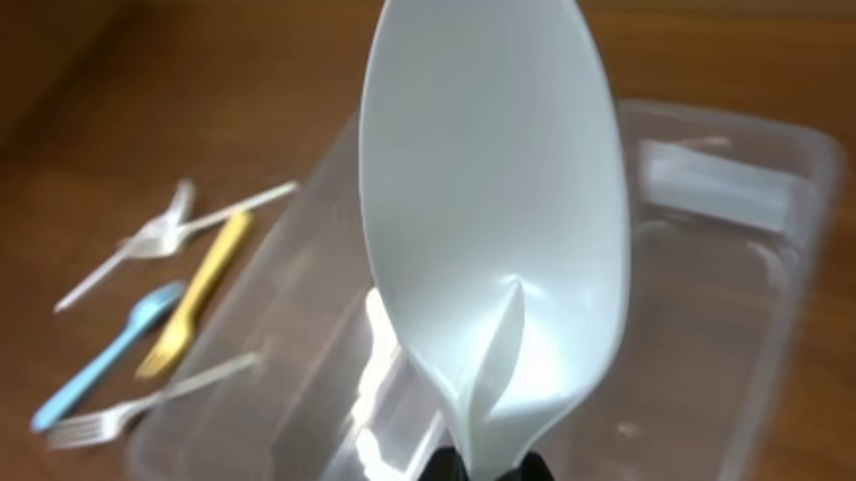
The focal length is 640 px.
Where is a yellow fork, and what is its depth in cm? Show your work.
Pixel: (180, 332)
Opposite edges: (151, 378), (247, 215)
Span in pixels = √((247 - 151)² + (378 - 215)²) = 189 px
Physical span ≈ 15.3 cm
Distance from the camera = focal length × physical span / span in pixels = 640 × 15.3 / 189 = 51.8 cm
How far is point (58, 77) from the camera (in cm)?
81.7
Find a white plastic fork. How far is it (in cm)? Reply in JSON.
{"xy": [87, 430], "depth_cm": 49.7}
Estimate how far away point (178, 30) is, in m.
0.79
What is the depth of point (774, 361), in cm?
36.8
